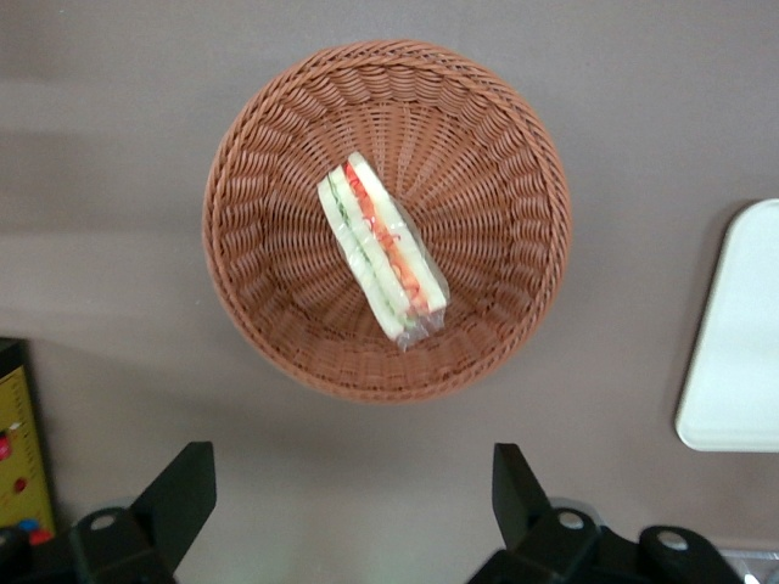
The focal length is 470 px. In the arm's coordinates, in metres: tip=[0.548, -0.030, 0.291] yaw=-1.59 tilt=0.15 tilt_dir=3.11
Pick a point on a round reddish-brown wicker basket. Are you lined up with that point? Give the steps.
Round reddish-brown wicker basket: pixel (268, 329)
Spot straight below the gripper: (373, 295)
Gap right in the picture ≈ -0.097 m
Gap up in the picture ≈ -0.052 m
Picture right, in the arm's axes = (cos(yaw), sin(yaw)) = (cos(-1.59), sin(-1.59)) = (-0.019, -1.000)
Picture up, in the arm's axes = (-sin(yaw), cos(yaw)) = (1.000, -0.019)
Move = gap right × picture right + gap up × picture up = -0.097 × (-0.019, -1.000) + (-0.052) × (1.000, -0.019) = (-0.050, 0.098) m
Target = tip + move = (0.548, -0.030) + (-0.050, 0.098) = (0.498, 0.068) m
Length of the move = √((-0.050)² + 0.098²) = 0.110 m
Lined up (within 0.02 m)? 0.110 ≥ 0.02, so no
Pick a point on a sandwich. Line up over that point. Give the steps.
Sandwich: pixel (381, 262)
Spot straight below the gripper: (373, 295)
Gap right in the picture ≈ 0.006 m
Gap up in the picture ≈ 0.021 m
Picture right, in the arm's axes = (cos(yaw), sin(yaw)) = (cos(-1.59), sin(-1.59)) = (-0.019, -1.000)
Picture up, in the arm's axes = (-sin(yaw), cos(yaw)) = (1.000, -0.019)
Move = gap right × picture right + gap up × picture up = 0.006 × (-0.019, -1.000) + 0.021 × (1.000, -0.019) = (0.021, -0.006) m
Target = tip + move = (0.548, -0.030) + (0.021, -0.006) = (0.569, -0.036) m
Length of the move = √(0.021² + (-0.006)²) = 0.022 m
Lined up before the move (within 0.02 m)? 0.022 ≥ 0.02, so no
